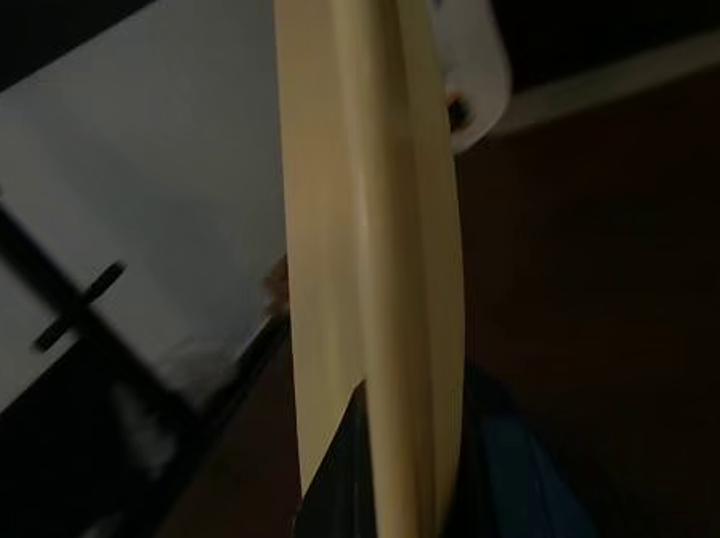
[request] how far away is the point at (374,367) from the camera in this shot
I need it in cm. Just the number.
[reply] 6.8
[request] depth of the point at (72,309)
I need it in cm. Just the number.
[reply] 117.1
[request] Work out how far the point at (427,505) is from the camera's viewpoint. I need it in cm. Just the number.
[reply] 7.0
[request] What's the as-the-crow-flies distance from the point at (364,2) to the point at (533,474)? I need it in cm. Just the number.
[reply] 5.6
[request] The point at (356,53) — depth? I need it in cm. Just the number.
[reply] 7.0
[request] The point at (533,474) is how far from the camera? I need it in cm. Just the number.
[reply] 7.6
